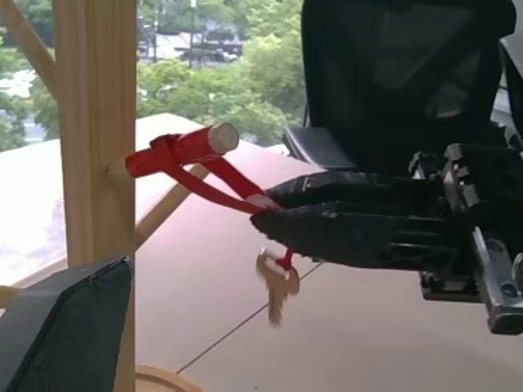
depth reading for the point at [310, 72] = 1.027 metres
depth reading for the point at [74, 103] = 0.207 metres
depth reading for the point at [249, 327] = 0.417 metres
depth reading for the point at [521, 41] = 0.184 metres
